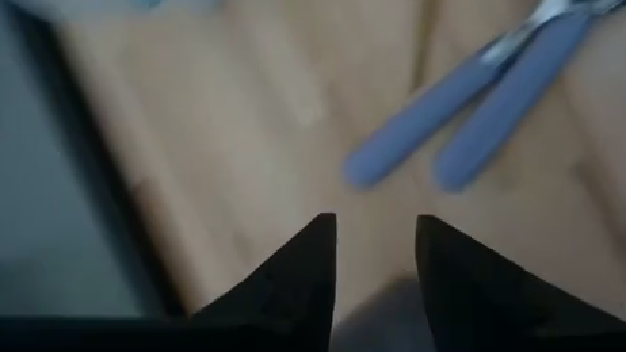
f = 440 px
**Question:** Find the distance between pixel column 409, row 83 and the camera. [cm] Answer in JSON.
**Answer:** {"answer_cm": 19.4}

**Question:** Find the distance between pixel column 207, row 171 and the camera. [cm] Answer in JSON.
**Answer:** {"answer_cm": 26.3}

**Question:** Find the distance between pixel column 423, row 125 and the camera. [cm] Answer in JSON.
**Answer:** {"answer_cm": 18.8}

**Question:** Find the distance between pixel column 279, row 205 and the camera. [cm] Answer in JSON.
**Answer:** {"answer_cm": 24.2}

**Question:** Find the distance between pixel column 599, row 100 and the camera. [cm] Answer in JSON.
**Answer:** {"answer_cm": 15.9}

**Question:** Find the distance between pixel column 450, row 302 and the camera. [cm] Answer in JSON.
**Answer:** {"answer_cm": 8.1}

